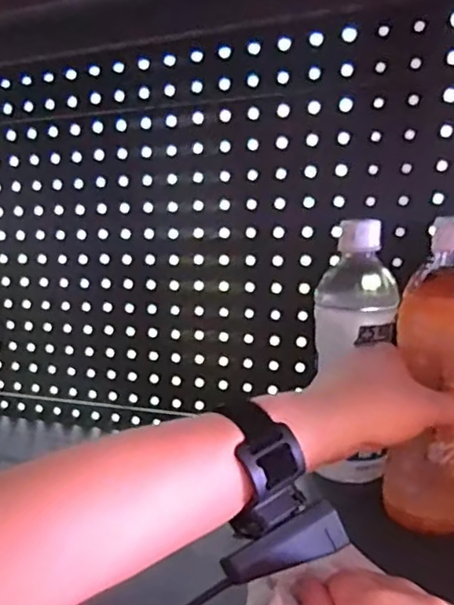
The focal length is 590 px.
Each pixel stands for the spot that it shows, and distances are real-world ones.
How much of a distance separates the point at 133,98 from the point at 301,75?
0.494 ft

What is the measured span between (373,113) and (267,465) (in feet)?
1.070

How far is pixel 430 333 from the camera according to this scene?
1.375 feet

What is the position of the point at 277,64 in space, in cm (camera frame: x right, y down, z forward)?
(3.6, -19.3, 53.2)

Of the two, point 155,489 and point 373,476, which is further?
point 373,476

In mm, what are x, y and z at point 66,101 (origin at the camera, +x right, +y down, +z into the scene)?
(-158, -190, 580)

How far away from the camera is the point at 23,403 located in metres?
0.670

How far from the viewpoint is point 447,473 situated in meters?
0.432

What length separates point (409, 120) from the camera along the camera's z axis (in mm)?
517

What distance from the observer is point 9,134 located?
0.600 metres

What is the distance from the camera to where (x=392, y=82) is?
1.687 feet

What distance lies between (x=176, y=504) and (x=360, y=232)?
0.287 m

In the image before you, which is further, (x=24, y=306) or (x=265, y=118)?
(x=265, y=118)

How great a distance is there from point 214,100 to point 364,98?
0.406 ft

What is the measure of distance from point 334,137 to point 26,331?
0.345m

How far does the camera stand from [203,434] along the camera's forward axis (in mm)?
304

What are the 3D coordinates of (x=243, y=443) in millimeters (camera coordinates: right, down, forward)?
(8, 76, 314)

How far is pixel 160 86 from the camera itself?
0.558 metres

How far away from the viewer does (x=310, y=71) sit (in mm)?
526

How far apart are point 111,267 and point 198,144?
31.9 centimetres
